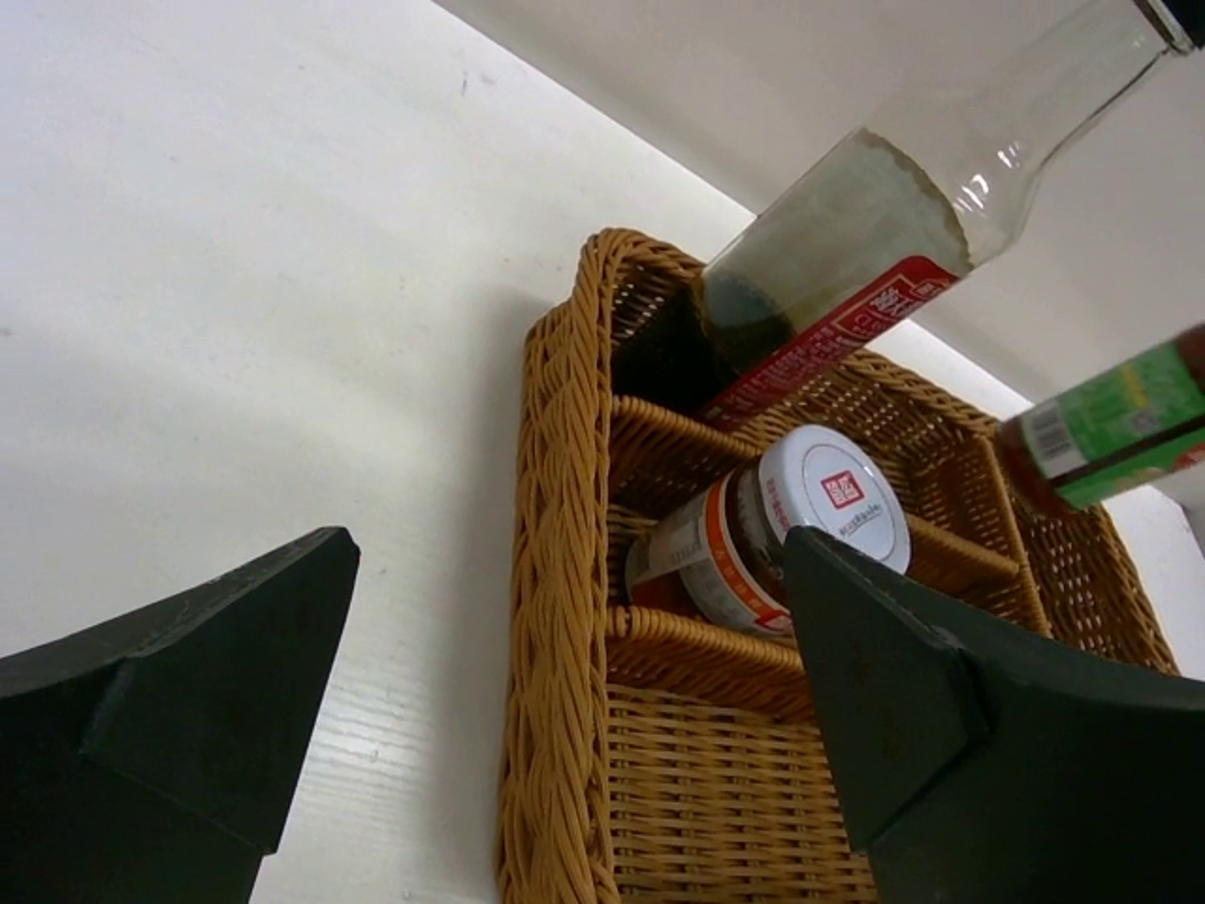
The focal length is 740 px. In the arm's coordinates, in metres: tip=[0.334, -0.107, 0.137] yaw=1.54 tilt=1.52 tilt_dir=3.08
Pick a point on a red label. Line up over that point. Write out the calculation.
Red label: at (914, 281)
Where the gripper would land: (367, 706)
Error right in the picture ~ 0.110 m
Error up in the picture ~ 0.114 m
Picture right, in the arm's axes = (cos(yaw), sin(yaw)) = (cos(1.54), sin(1.54)) = (0.031, 1.000)
Picture up, in the arm's axes = (-sin(yaw), cos(yaw)) = (-1.000, 0.031)
Move = error right * picture right + error up * picture up = 0.110 * (0.031, 1.000) + 0.114 * (-1.000, 0.031) = (-0.111, 0.114) m
Target = tip + move = (0.334, -0.107) + (-0.111, 0.114) = (0.223, 0.007) m
Length of the move = sqrt((-0.111)**2 + 0.114**2) = 0.159 m
Lined up to begin with (within 0.02 m)? 0.159 >= 0.02, so no
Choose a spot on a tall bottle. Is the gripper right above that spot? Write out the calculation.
Tall bottle: at (923, 196)
Where the gripper would land: (367, 706)
Error right in the picture ~ 0.095 m
Error up in the picture ~ 0.128 m
Picture right, in the arm's axes = (cos(yaw), sin(yaw)) = (cos(1.54), sin(1.54)) = (0.031, 1.000)
Picture up, in the arm's axes = (-sin(yaw), cos(yaw)) = (-1.000, 0.031)
Move = error right * picture right + error up * picture up = 0.095 * (0.031, 1.000) + 0.128 * (-1.000, 0.031) = (-0.125, 0.099) m
Target = tip + move = (0.334, -0.107) + (-0.125, 0.099) = (0.209, -0.008) m
Length of the move = sqrt((-0.125)**2 + 0.099**2) = 0.159 m
Lined up (within 0.02 m)? 0.159 >= 0.02, so no
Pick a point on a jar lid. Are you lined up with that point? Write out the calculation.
Jar lid: at (821, 481)
Where the gripper would land: (367, 706)
Error right in the picture ~ 0.108 m
Error up in the picture ~ 0.065 m
Picture right, in the arm's axes = (cos(yaw), sin(yaw)) = (cos(1.54), sin(1.54)) = (0.031, 1.000)
Picture up, in the arm's axes = (-sin(yaw), cos(yaw)) = (-1.000, 0.031)
Move = error right * picture right + error up * picture up = 0.108 * (0.031, 1.000) + 0.065 * (-1.000, 0.031) = (-0.062, 0.110) m
Target = tip + move = (0.334, -0.107) + (-0.062, 0.110) = (0.272, 0.003) m
Length of the move = sqrt((-0.062)**2 + 0.110**2) = 0.126 m
Lined up (within 0.02 m)? 0.126 >= 0.02, so no
